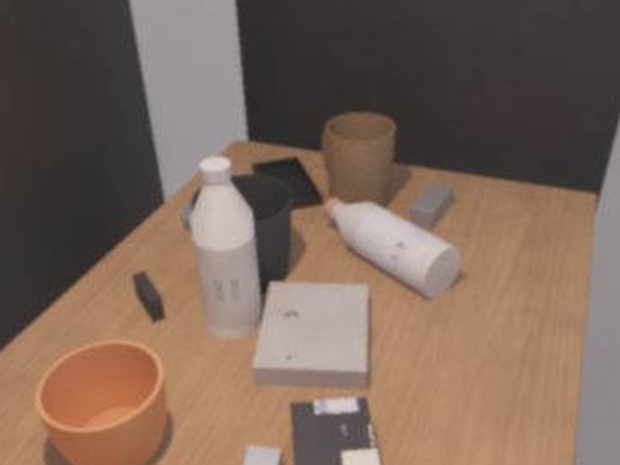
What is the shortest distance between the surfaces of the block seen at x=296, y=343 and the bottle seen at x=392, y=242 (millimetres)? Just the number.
43
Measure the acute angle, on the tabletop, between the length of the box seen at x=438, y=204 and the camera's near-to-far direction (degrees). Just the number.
32
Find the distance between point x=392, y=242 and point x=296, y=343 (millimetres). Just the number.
185
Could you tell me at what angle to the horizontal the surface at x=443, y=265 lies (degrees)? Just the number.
89
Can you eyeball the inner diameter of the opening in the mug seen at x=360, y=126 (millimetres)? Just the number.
92
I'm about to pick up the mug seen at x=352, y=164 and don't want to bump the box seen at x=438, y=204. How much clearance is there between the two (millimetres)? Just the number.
44
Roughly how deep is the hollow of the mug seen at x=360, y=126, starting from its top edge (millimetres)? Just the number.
120
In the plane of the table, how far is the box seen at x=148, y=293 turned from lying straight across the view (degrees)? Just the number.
59
